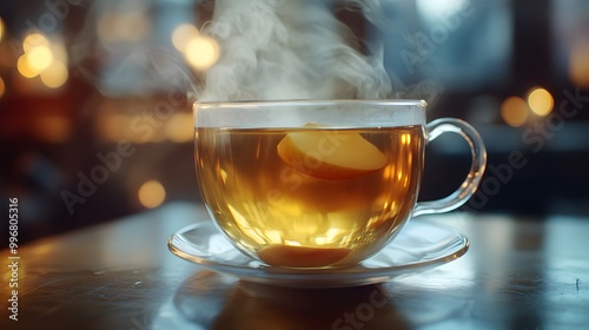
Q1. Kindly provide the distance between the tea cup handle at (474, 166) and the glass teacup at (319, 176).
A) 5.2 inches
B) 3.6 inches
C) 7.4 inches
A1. B

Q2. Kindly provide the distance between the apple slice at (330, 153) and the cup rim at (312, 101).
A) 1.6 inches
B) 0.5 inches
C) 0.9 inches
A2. C

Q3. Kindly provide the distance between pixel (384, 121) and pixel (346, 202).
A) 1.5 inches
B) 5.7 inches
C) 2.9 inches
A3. A

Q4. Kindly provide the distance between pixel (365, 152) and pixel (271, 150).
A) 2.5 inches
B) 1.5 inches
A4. B

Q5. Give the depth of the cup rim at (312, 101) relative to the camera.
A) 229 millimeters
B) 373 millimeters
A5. B

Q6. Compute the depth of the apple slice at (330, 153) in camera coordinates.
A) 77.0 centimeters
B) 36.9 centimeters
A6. B

